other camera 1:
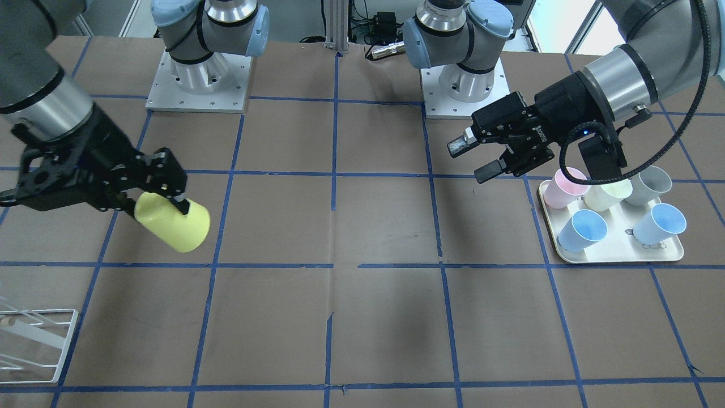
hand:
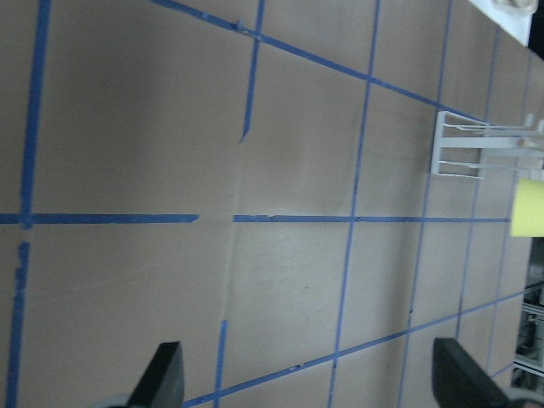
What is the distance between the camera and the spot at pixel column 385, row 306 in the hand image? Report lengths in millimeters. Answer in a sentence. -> Seen from the camera, the spot at pixel column 385, row 306 in the hand image lies at a depth of 803 millimetres.
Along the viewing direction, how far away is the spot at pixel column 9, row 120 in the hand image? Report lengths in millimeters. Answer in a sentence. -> Seen from the camera, the spot at pixel column 9, row 120 in the hand image lies at a depth of 367 millimetres.
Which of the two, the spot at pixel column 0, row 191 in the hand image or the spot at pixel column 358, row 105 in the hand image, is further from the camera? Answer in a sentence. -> When the spot at pixel column 0, row 191 in the hand image and the spot at pixel column 358, row 105 in the hand image are compared by camera distance, the farther is the spot at pixel column 358, row 105 in the hand image.
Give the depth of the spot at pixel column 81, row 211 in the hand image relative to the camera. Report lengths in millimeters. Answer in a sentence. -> The distance between the lens and the spot at pixel column 81, row 211 in the hand image is 415 millimetres.
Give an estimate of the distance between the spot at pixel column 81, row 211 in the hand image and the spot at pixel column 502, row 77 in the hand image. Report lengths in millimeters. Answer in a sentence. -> distance from the spot at pixel column 81, row 211 in the hand image to the spot at pixel column 502, row 77 in the hand image is roughly 1063 millimetres
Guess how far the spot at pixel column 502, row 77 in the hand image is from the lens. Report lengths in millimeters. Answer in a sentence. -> The depth of the spot at pixel column 502, row 77 in the hand image is 1049 millimetres.
